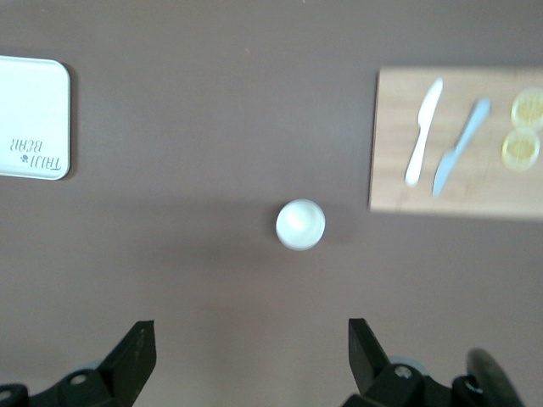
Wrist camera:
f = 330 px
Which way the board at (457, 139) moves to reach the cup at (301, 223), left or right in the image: left.
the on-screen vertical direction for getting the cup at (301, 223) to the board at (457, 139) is up
